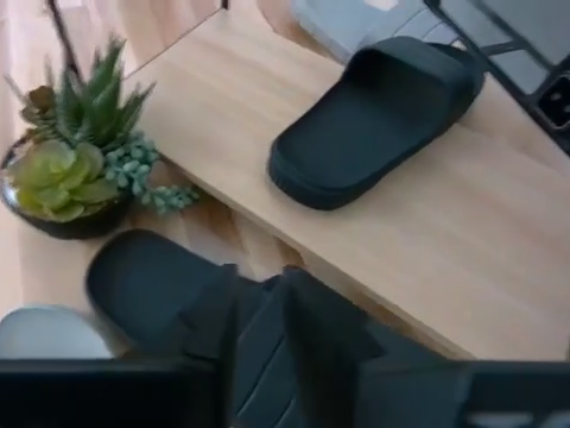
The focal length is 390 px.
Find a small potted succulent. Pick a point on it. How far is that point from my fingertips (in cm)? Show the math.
Where the fingertips would meet: pixel (267, 284), depth ≈ 11.0 cm
Small potted succulent: pixel (77, 165), depth ≈ 26.7 cm
Forward = object depth - fingertip depth = 26.7 - 11.0 = 15.7 cm
Right of the fingertips ≈ -11.7 cm
Down from the fingertips ≈ -5.5 cm
Straight-line distance = √(forward² + right² + down²) = √(15.7² + (-11.7)² + (-5.5)²) = 20.3 cm
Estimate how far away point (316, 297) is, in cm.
8.1
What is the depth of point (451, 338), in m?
0.25
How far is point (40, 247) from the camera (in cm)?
31.8
